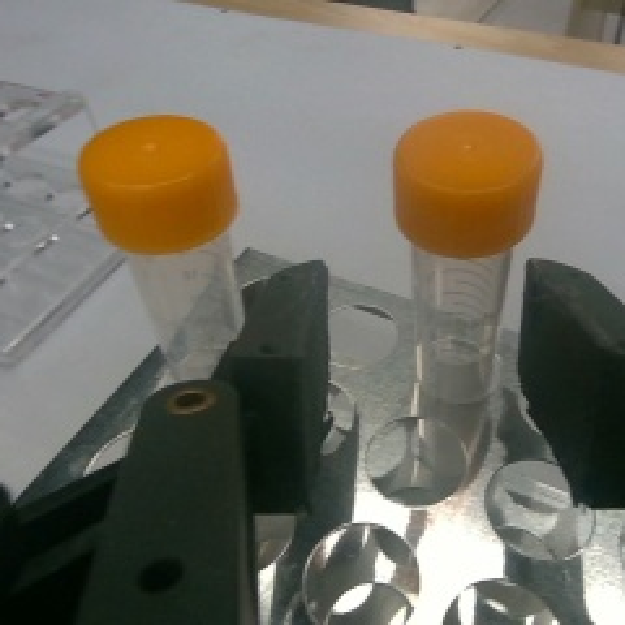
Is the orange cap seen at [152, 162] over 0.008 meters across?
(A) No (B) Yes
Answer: (B) Yes
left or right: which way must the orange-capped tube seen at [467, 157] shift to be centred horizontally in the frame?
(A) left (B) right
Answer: (A) left
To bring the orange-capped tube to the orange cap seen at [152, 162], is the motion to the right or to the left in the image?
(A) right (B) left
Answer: (B) left
